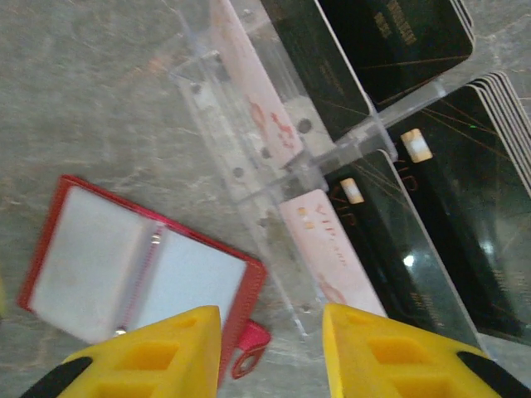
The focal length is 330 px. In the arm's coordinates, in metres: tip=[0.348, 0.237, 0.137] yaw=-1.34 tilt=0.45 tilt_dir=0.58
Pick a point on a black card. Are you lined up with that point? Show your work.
Black card: at (469, 195)
Going straight down, the gripper lands at: (299, 244)
Offset right in the picture ≈ 0.062 m
Offset up in the picture ≈ 0.035 m
Picture right, in the arm's axes = (cos(yaw), sin(yaw)) = (cos(-1.34), sin(-1.34)) = (0.229, -0.973)
Picture up, in the arm's axes = (-sin(yaw), cos(yaw)) = (0.973, 0.229)
Move = offset right × picture right + offset up × picture up = 0.062 × (0.229, -0.973) + 0.035 × (0.973, 0.229) = (0.048, -0.052) m
Goal = tip + move = (0.348, 0.237) + (0.048, -0.052) = (0.396, 0.185) m
Length of the move = √(0.048² + (-0.052)²) = 0.071 m
Lined up (within 0.02 m)? 0.071 ≥ 0.02, so no
